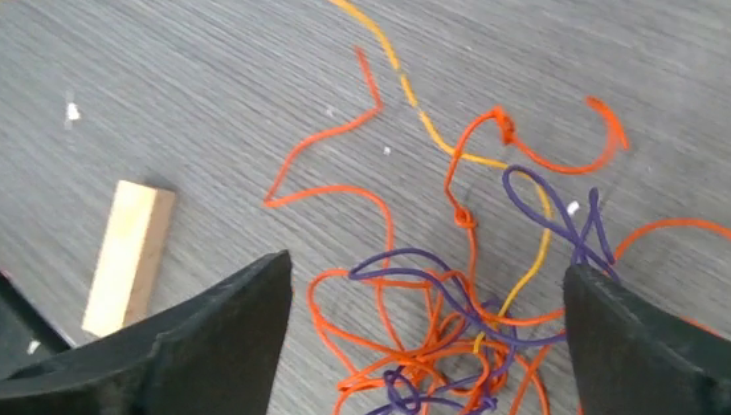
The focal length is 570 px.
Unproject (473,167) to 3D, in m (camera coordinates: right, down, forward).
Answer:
(0.043, -0.016, 0.224)

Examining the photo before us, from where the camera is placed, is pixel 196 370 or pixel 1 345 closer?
pixel 196 370

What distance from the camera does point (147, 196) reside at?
0.285m

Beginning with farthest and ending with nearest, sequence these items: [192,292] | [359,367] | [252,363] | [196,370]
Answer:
[192,292] → [359,367] → [252,363] → [196,370]

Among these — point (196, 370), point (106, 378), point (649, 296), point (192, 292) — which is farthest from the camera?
point (192, 292)

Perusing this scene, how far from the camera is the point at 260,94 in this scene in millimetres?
278

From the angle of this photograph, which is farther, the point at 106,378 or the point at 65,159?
the point at 65,159

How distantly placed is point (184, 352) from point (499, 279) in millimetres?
145

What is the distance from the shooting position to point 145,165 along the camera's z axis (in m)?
0.308

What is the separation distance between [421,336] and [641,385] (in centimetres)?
14.1

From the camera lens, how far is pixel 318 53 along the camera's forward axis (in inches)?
10.43

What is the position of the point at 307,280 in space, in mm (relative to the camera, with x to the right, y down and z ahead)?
(-24, 32, 255)

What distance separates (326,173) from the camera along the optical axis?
25.6 centimetres

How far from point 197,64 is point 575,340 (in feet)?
0.776

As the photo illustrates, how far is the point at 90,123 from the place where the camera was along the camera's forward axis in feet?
1.085

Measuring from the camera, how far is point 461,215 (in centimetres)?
22.3

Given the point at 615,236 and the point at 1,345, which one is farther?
the point at 1,345

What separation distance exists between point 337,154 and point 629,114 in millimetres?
122

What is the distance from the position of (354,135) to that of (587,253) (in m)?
0.110

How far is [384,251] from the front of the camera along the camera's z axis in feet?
0.783

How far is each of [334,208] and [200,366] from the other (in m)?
0.157

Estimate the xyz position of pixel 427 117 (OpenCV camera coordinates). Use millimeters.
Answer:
(26, -37, 236)

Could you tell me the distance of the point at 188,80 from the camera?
30.0 cm
